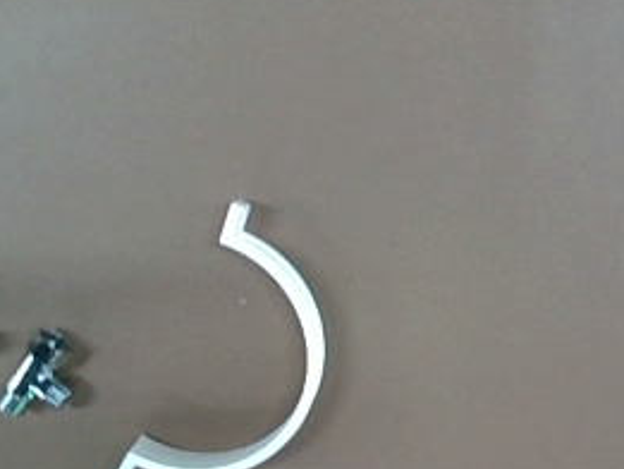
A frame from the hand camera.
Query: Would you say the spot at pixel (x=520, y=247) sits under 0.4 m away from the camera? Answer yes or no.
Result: no
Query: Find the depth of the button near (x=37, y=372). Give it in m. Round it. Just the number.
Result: 0.60
